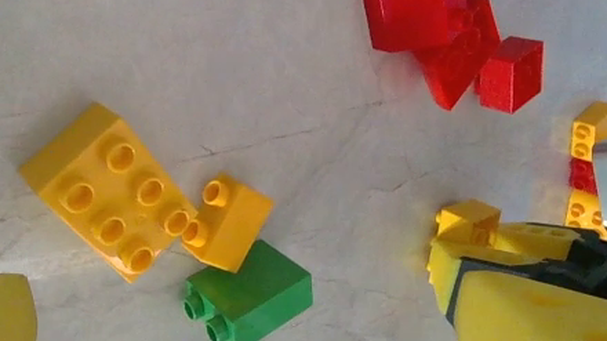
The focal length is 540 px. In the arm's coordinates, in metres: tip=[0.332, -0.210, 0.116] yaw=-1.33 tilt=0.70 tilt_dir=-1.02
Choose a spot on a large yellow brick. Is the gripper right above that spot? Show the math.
Large yellow brick: at (108, 189)
Spot straight below the gripper: (70, 168)
Offset right in the image ≈ 0.010 m
Offset up in the image ≈ -0.009 m
Image right, in the arm's axes = (cos(yaw), sin(yaw)) = (cos(-1.33), sin(-1.33)) = (0.238, -0.971)
Image up, in the arm's axes = (-sin(yaw), cos(yaw)) = (0.971, 0.238)
Move = offset right × image right + offset up × image up = 0.010 × (0.238, -0.971) + (-0.009) × (0.971, 0.238) = (-0.006, -0.012) m
New position = tip + move = (0.332, -0.210) + (-0.006, -0.012) = (0.326, -0.222) m
Length of the move = √((-0.006)² + (-0.012)²) = 0.013 m
Lined up (within 0.02 m)? 0.013 < 0.02, so yes
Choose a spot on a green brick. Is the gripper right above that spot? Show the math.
Green brick: at (249, 297)
Spot straight below the gripper: (70, 168)
Offset right in the image ≈ 0.059 m
Offset up in the image ≈ -0.064 m
Image right, in the arm's axes = (cos(yaw), sin(yaw)) = (cos(-1.33), sin(-1.33)) = (0.238, -0.971)
Image up, in the arm's axes = (-sin(yaw), cos(yaw)) = (0.971, 0.238)
Move = offset right × image right + offset up × image up = 0.059 × (0.238, -0.971) + (-0.064) × (0.971, 0.238) = (-0.048, -0.073) m
New position = tip + move = (0.332, -0.210) + (-0.048, -0.073) = (0.284, -0.283) m
Length of the move = √((-0.048)² + (-0.073)²) = 0.087 m
Lined up (within 0.02 m)? 0.087 ≥ 0.02, so no
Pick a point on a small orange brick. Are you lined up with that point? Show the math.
Small orange brick: at (228, 222)
Spot straight below the gripper: (70, 168)
Offset right in the image ≈ 0.057 m
Offset up in the image ≈ -0.037 m
Image right, in the arm's axes = (cos(yaw), sin(yaw)) = (cos(-1.33), sin(-1.33)) = (0.238, -0.971)
Image up, in the arm's axes = (-sin(yaw), cos(yaw)) = (0.971, 0.238)
Move = offset right × image right + offset up × image up = 0.057 × (0.238, -0.971) + (-0.037) × (0.971, 0.238) = (-0.022, -0.064) m
New position = tip + move = (0.332, -0.210) + (-0.022, -0.064) = (0.310, -0.274) m
Length of the move = √((-0.022)² + (-0.064)²) = 0.068 m
Lined up (within 0.02 m)? 0.068 ≥ 0.02, so no
